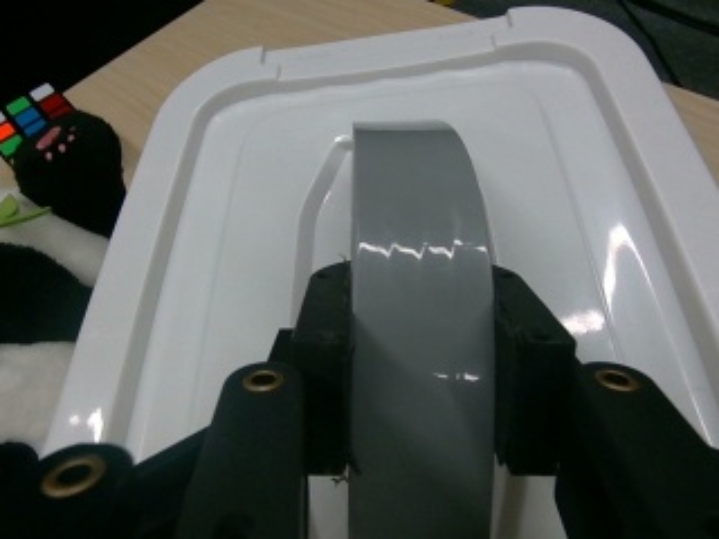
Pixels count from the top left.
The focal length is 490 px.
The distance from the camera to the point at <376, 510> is 0.084 metres.
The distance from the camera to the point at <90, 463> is 0.062 metres.
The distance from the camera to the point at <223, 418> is 0.063 metres.
